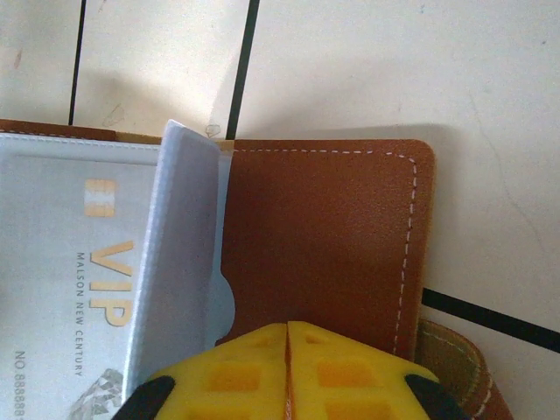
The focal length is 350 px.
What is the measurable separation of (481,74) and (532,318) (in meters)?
0.052

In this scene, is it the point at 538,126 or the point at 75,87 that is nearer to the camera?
the point at 538,126

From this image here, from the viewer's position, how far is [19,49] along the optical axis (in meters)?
0.189

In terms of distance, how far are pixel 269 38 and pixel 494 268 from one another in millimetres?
85

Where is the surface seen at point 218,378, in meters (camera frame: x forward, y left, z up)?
(0.068, 0.012, -0.033)

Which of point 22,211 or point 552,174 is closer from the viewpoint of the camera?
point 552,174

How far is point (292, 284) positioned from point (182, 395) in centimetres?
4.0

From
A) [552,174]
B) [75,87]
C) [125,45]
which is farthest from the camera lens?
[75,87]

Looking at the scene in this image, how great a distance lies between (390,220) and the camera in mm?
78

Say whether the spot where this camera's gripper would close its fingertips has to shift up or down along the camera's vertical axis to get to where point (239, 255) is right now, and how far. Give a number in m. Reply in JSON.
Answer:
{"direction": "up", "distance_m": 0.022}

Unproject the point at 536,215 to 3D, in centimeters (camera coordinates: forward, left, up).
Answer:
(6.9, -5.2, 0.0)

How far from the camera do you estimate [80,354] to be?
0.326 feet

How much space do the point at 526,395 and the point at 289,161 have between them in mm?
73

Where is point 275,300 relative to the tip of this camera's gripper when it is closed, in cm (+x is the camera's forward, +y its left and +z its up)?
(0.1, 0.3, 1.1)

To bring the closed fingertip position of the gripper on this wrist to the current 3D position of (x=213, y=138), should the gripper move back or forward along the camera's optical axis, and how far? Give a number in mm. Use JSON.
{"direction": "forward", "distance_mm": 21}

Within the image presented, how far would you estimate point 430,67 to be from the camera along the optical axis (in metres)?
0.079

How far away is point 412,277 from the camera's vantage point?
7.6 centimetres

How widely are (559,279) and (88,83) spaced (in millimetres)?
180

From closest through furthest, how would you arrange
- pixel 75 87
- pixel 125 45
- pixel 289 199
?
pixel 289 199 < pixel 125 45 < pixel 75 87

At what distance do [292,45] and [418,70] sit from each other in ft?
0.121

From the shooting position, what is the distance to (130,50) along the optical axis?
5.40 inches

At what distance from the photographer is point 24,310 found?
0.096 meters

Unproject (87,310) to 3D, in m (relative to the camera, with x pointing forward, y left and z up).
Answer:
(0.098, 0.055, -0.028)

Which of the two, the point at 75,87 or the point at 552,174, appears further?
the point at 75,87

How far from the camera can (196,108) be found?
118 millimetres

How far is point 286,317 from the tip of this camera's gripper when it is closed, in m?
0.006

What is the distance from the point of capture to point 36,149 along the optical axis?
0.095 meters
